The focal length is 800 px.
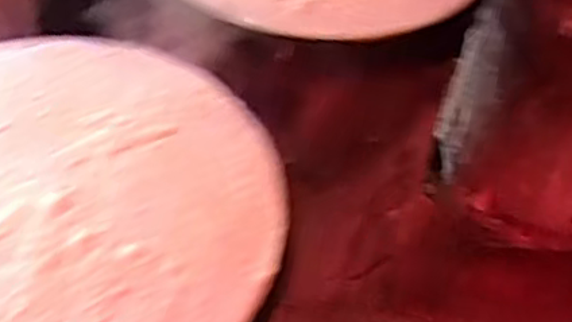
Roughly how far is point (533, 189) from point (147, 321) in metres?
0.807

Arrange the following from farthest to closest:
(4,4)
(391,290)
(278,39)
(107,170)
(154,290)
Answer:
(391,290)
(4,4)
(278,39)
(107,170)
(154,290)

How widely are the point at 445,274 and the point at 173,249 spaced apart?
926mm

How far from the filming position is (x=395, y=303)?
4.990 feet

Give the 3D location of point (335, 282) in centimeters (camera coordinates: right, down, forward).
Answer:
(6.9, 17.1, 112.5)

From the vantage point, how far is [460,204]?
4.265 ft

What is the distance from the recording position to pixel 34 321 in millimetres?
542

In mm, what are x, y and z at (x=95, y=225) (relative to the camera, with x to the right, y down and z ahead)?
(-141, 48, 589)

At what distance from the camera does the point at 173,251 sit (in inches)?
22.98

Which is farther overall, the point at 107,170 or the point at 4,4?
the point at 4,4

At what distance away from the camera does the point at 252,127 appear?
672 mm

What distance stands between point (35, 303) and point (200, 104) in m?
0.222

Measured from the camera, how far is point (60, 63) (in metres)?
0.699

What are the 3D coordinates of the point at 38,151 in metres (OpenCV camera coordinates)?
(-0.199, -0.008, 0.641)

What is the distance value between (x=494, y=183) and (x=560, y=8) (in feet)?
0.983

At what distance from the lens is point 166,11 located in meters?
0.804

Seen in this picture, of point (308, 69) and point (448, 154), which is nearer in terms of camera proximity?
point (308, 69)

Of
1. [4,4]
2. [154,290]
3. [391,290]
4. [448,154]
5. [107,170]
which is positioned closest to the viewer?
[154,290]

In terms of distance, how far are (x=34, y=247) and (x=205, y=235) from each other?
0.405ft

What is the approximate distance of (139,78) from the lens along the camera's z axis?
70.0cm

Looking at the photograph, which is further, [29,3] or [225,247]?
[29,3]

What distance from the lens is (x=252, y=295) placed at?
570mm

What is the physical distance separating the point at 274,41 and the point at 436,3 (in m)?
0.220
